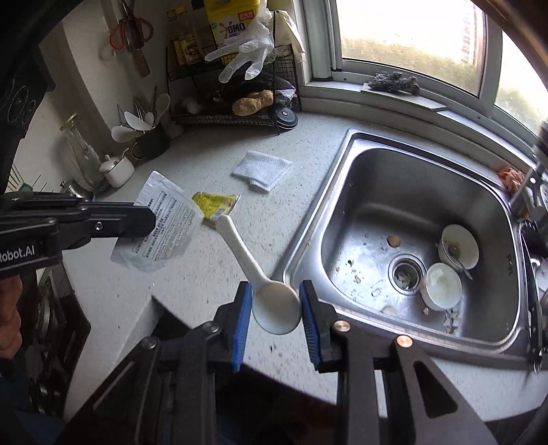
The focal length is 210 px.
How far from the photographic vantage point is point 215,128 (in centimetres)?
51.2

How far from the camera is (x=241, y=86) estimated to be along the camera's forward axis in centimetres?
37.9

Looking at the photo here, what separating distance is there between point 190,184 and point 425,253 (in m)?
0.558

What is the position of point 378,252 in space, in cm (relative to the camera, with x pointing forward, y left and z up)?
(44.3, -24.2, -4.3)

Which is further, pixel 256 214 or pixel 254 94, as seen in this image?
pixel 254 94

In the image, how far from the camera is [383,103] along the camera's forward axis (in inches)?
14.53

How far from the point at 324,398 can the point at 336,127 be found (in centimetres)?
50.1

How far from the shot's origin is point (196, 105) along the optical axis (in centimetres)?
47.2

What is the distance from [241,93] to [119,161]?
1.188 feet

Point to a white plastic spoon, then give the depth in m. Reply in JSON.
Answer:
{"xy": [260, 274], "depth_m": 0.120}

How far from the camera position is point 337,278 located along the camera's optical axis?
0.424m

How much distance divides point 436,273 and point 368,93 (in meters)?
0.432

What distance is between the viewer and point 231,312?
3.42 inches

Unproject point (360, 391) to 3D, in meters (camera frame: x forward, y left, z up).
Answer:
(0.042, -0.024, -0.044)

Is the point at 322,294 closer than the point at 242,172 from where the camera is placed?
Yes

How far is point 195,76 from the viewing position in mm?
477

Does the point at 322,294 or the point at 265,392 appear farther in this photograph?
the point at 265,392

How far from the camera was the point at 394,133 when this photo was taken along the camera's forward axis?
386 millimetres

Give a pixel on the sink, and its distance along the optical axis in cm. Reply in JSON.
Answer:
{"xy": [342, 164], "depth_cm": 34.6}
